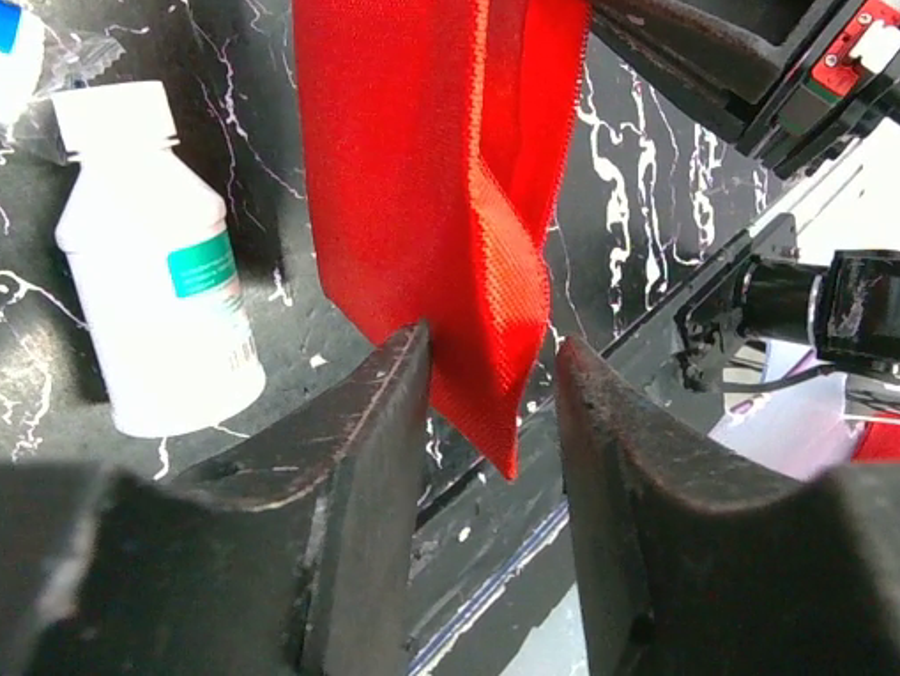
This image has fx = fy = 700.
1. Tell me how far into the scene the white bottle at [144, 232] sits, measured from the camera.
185 millimeters
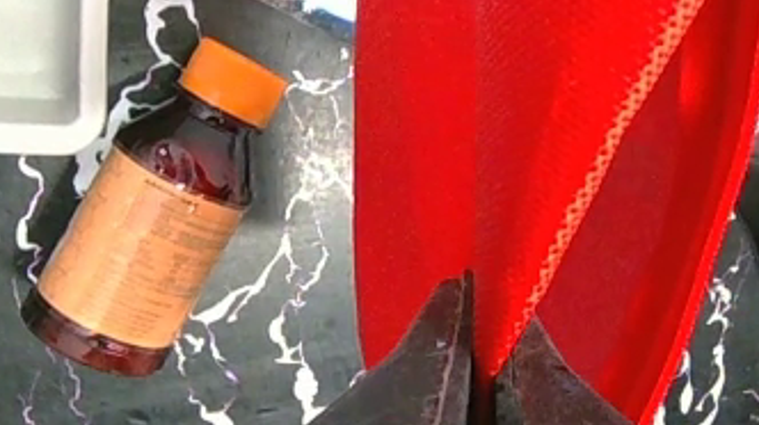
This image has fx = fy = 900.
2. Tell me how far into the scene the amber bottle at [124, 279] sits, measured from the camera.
252 millimeters
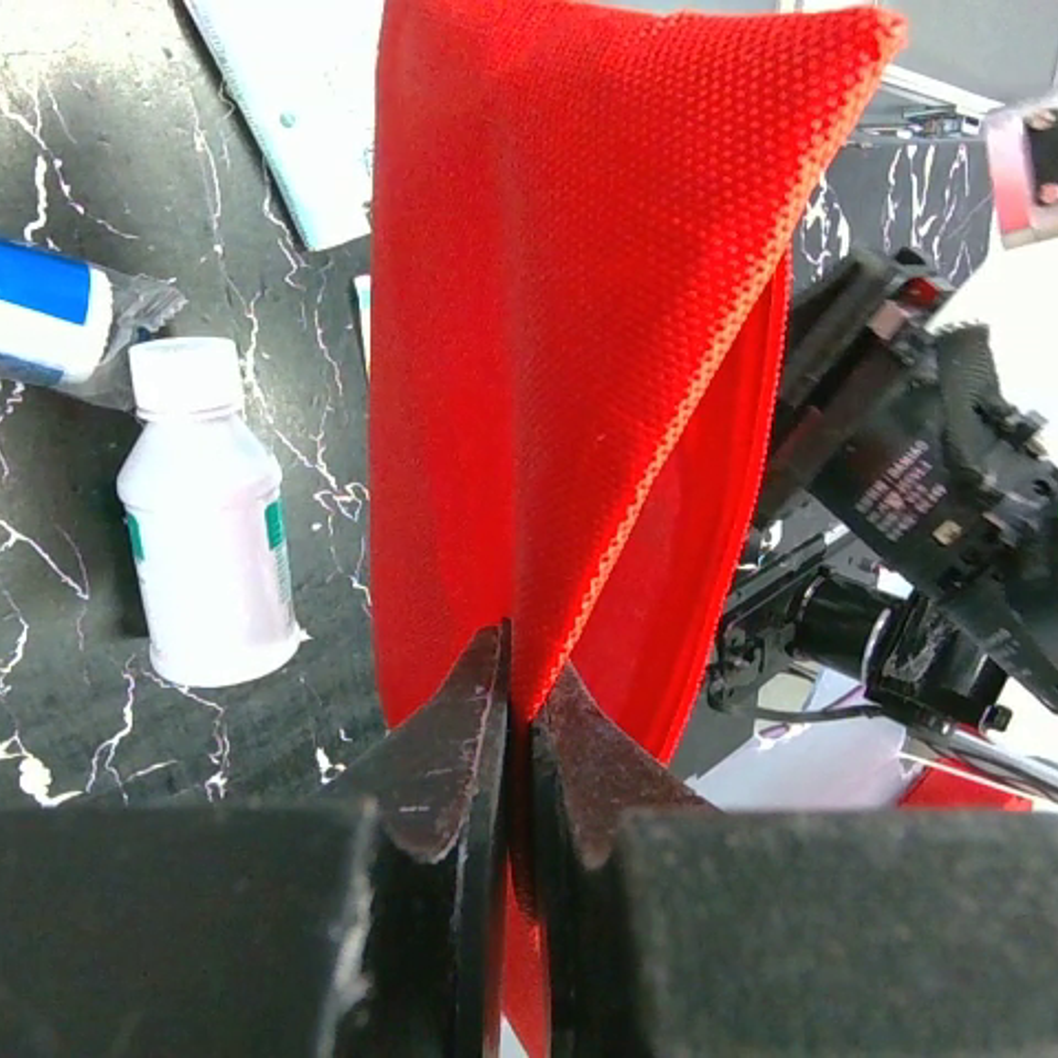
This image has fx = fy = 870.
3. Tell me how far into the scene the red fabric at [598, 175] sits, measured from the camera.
92 millimeters
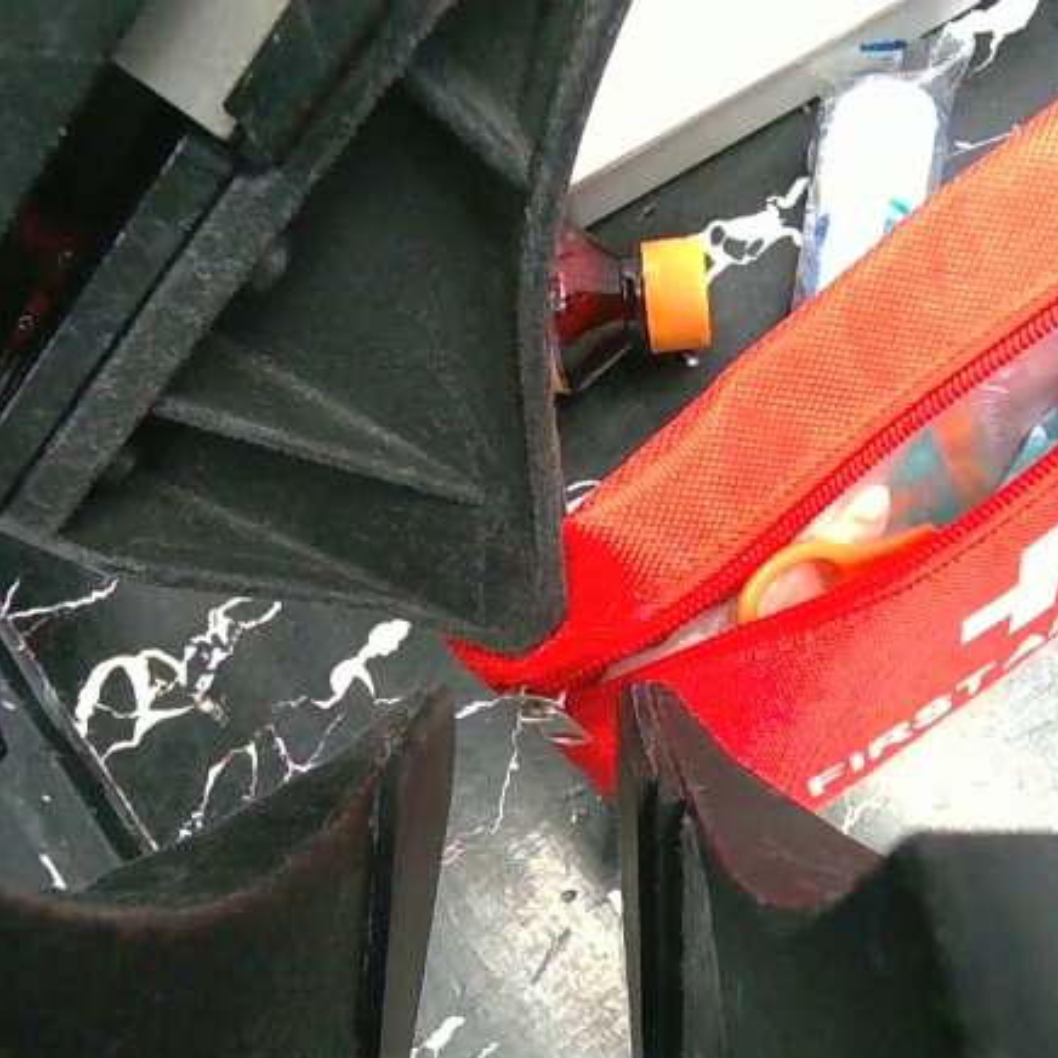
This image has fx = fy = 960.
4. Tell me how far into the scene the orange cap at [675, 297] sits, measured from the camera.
242 millimeters
